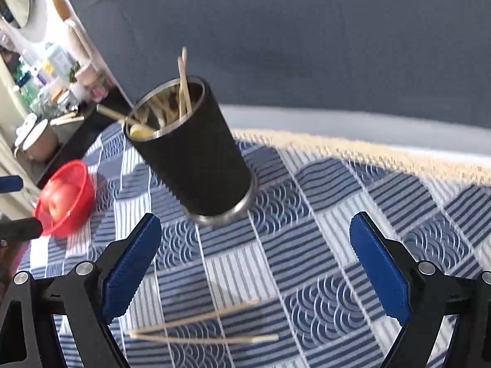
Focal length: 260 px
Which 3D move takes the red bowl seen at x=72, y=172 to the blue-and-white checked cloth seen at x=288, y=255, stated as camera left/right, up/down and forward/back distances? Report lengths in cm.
42.8 cm right, 6.9 cm down, 17.6 cm back
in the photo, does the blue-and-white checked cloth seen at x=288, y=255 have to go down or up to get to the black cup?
Up
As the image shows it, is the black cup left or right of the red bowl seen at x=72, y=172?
Right
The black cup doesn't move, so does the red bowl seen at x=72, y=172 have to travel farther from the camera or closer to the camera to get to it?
Closer
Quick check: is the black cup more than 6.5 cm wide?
Yes
